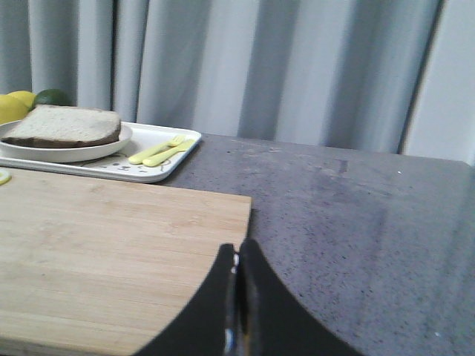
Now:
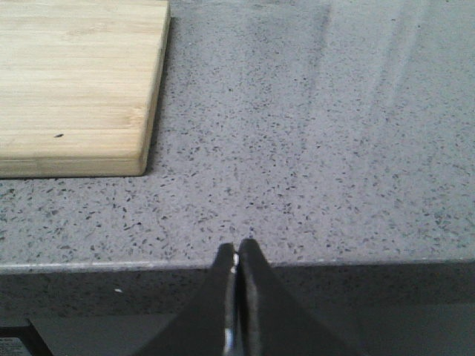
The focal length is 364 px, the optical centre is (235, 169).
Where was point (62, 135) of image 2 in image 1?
hidden
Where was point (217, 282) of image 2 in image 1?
on the gripper
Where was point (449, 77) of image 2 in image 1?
out of view
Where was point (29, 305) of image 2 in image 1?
out of view
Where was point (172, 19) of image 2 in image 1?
[252, 211]
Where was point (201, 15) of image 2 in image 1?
[276, 208]
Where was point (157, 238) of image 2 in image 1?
out of view
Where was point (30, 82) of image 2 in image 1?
[139, 275]
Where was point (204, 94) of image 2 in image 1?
hidden
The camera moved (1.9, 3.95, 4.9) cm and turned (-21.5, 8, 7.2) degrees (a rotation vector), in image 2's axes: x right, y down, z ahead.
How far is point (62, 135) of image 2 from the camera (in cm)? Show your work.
Match in image 1: hidden, so can't triangulate
Depth by eye: about 18.9 cm
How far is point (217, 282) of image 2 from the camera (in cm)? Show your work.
Match in image 1: it moves with the camera, so can't triangulate
Depth by eye: about 8.8 cm
